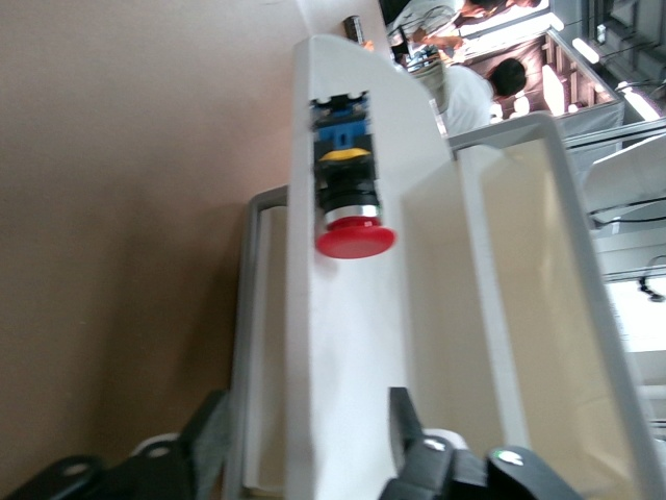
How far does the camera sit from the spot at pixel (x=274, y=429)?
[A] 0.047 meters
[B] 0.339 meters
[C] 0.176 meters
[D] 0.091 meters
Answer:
B
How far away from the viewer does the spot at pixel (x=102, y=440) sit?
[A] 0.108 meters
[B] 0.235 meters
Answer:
B
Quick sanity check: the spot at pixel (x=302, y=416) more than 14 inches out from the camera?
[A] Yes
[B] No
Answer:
B
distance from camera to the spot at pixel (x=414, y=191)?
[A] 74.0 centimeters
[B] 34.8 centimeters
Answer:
B
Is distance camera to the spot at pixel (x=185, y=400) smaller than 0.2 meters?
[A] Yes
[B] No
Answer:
B
